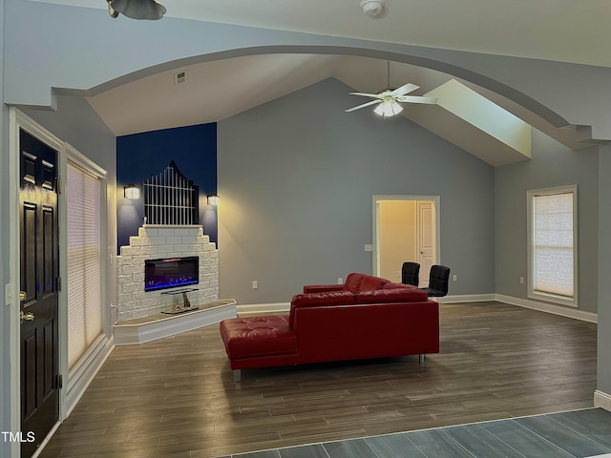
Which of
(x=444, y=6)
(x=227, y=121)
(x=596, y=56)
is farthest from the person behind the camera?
(x=227, y=121)

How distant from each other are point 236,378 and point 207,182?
12.8 ft

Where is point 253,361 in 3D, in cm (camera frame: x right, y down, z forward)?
(-50, 127, 414)

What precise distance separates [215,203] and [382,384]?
4234 millimetres

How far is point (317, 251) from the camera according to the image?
7785mm

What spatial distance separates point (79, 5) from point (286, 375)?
348cm

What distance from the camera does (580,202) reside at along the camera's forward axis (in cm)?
679

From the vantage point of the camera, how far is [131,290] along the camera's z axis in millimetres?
5898

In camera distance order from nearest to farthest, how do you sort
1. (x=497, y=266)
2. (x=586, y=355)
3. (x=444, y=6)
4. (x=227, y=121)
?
(x=444, y=6) < (x=586, y=355) < (x=227, y=121) < (x=497, y=266)

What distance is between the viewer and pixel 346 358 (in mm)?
4375

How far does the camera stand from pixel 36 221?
2.79 meters

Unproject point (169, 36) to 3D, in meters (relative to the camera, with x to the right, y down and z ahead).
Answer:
(-0.77, -1.09, 2.43)

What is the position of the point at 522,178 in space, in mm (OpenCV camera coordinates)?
(4054, -935, 8023)

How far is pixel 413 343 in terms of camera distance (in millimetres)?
4539

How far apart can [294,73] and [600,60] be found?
431cm

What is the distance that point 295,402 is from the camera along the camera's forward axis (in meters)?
3.61

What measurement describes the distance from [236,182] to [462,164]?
449 centimetres

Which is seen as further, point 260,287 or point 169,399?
point 260,287

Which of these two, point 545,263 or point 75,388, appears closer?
point 75,388

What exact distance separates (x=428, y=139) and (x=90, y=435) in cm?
736

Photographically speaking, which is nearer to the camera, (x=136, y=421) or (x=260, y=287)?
(x=136, y=421)

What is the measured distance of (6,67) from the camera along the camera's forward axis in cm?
222

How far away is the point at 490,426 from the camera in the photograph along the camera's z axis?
10.2ft
